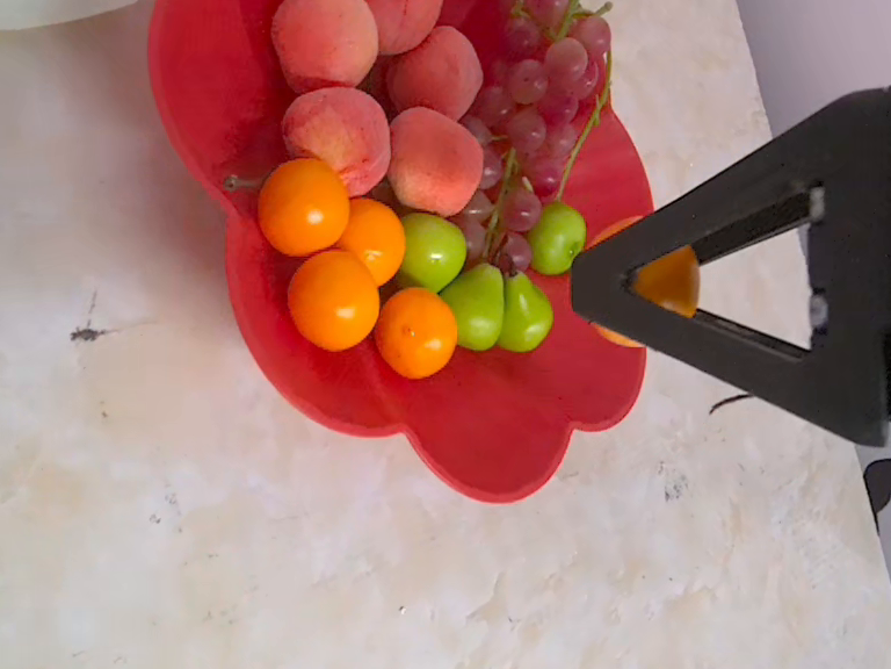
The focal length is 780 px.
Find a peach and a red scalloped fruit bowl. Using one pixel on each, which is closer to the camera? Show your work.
Peach: at (332, 123), depth ≈ 28.1 cm
Red scalloped fruit bowl: at (487, 418), depth ≈ 31.3 cm
Compare the depths: 28.1 < 31.3
Closer: peach
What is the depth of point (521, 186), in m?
0.355
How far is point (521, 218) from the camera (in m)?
0.349
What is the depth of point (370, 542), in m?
0.299
